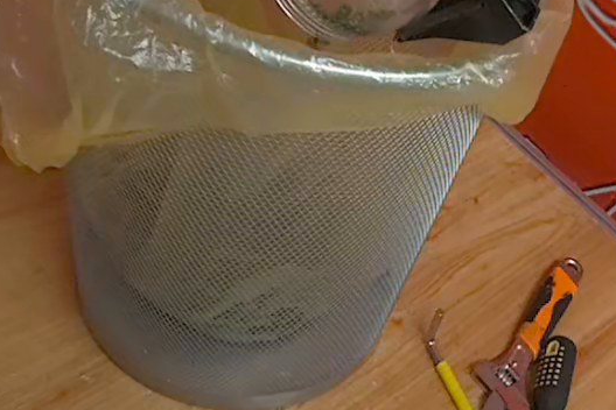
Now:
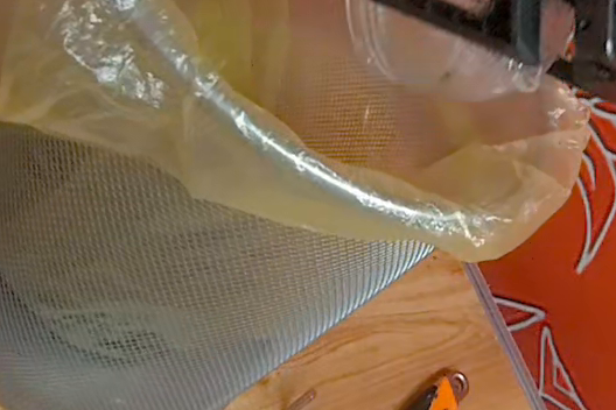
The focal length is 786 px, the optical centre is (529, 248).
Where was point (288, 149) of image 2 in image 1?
[302, 58]
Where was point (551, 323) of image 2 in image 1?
out of view
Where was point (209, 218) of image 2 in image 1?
[275, 160]
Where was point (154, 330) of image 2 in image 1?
[281, 290]
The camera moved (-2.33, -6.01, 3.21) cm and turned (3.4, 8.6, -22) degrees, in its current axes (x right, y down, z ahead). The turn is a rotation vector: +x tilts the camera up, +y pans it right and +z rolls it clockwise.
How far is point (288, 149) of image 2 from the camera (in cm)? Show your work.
Same point in image 1: (302, 58)
Lens distortion: small, but non-square pixels can throw off triangulation
Depth by eye ≈ 27.8 cm
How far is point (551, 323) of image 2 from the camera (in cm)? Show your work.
Same point in image 1: out of view, so can't triangulate
Depth by eye ≈ 85.2 cm
